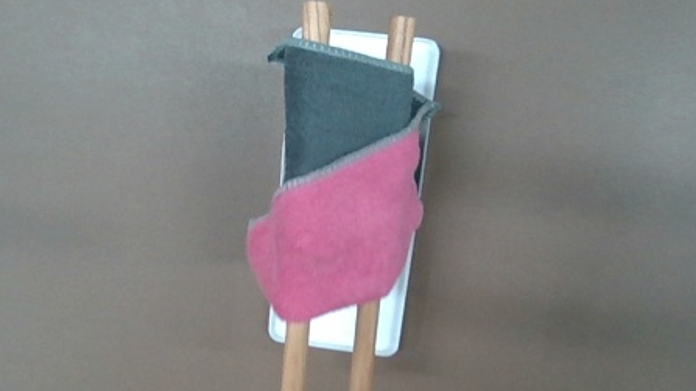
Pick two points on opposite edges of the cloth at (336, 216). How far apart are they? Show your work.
Actual size ≈ 14.7 cm
Edges: (324, 313), (357, 53)
Size in pixels = √((357 − 324)² + (313 − 53)²) = 262 px
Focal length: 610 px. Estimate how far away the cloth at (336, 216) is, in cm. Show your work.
Depth = focal length × actual size ÷ size in pixels = 610 × 14.7 ÷ 262 = 34.2 cm
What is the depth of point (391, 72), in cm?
33.4
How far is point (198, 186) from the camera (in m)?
0.472
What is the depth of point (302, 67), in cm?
31.9
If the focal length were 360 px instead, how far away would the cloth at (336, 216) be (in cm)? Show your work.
Depth = focal length × actual size ÷ size in pixels = 360 × 14.7 ÷ 262 = 20.2 cm
